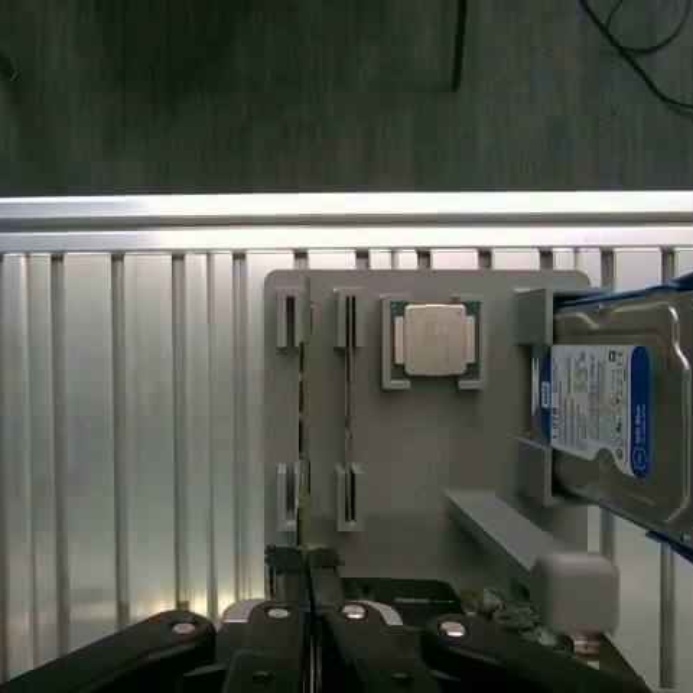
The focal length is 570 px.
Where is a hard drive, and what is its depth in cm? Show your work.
Pixel: (637, 383)
Edge pixels: (635, 293), (635, 521)
Size in pixels = 521 - 293 = 228 px
Physical size: about 10.3 cm
Depth = focal length * physical size / size in pixels = 570 * 10.3 / 228 = 25.8 cm
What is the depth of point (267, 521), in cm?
36.5
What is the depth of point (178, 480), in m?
0.371
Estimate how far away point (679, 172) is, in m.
1.213
